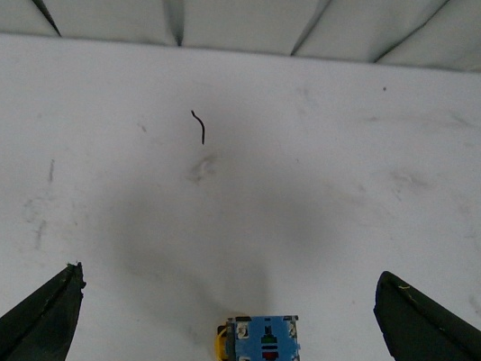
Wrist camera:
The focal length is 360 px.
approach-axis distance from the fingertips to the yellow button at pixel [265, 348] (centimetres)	3.3
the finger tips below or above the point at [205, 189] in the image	below
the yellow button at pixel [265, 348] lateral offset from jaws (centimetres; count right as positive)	+2.6
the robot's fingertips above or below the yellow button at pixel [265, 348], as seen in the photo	above
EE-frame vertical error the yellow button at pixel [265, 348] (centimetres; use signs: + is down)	+8.1
